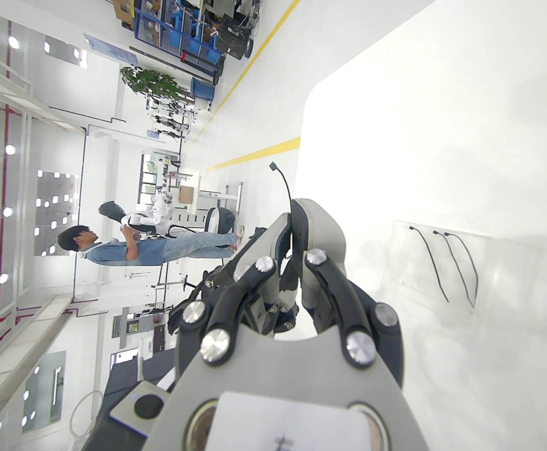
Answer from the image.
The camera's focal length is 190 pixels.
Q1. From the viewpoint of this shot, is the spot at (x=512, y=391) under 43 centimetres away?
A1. Yes.

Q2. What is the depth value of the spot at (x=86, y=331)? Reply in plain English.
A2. I'd estimate 462.6 centimetres.

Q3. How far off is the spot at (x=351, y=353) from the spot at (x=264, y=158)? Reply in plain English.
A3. I'd say 229.4 centimetres.

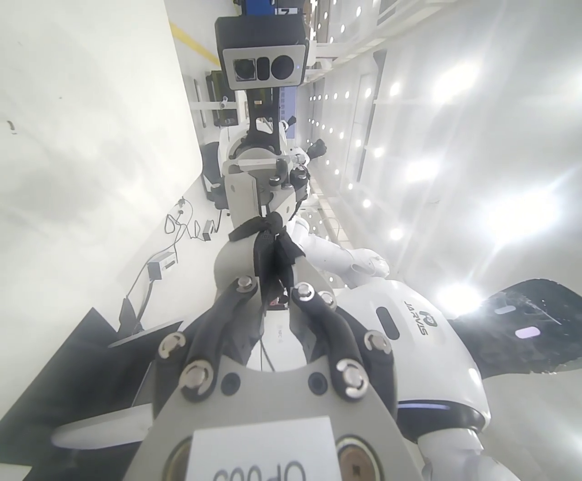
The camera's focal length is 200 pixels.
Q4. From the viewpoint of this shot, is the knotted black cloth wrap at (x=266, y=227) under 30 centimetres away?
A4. Yes.

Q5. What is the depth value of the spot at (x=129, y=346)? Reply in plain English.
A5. I'd estimate 62.1 centimetres.

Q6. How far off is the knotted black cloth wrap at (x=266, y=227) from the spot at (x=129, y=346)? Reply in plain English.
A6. I'd say 74.6 centimetres.

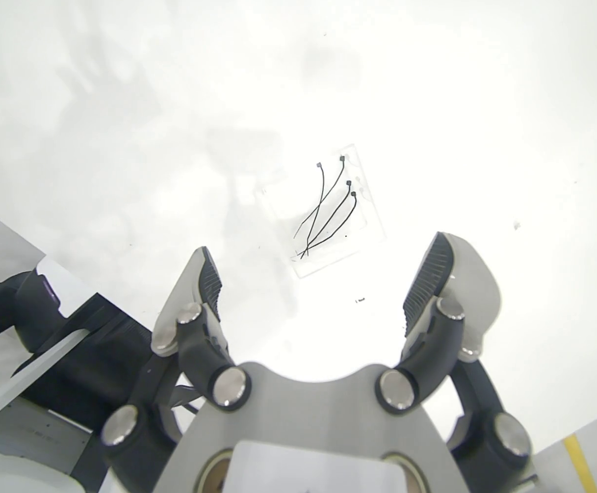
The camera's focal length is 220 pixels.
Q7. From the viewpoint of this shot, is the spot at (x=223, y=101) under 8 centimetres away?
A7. No.

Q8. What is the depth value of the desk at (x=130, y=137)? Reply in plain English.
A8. I'd estimate 19.6 centimetres.

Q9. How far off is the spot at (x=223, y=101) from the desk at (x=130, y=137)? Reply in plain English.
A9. I'd say 8.6 centimetres.

